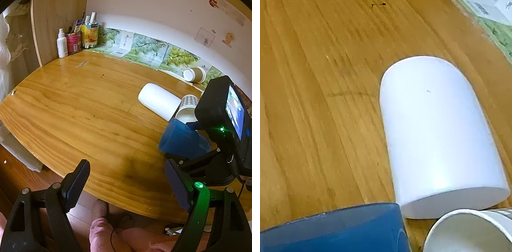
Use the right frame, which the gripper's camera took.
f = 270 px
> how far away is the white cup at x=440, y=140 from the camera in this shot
128 mm or so.
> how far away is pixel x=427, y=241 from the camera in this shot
132 mm or so.
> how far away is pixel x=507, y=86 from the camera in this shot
281 mm or so.
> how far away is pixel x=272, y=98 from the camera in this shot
168 mm or so.
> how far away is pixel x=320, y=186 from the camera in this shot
146 mm or so.
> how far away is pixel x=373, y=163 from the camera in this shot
166 mm or so.
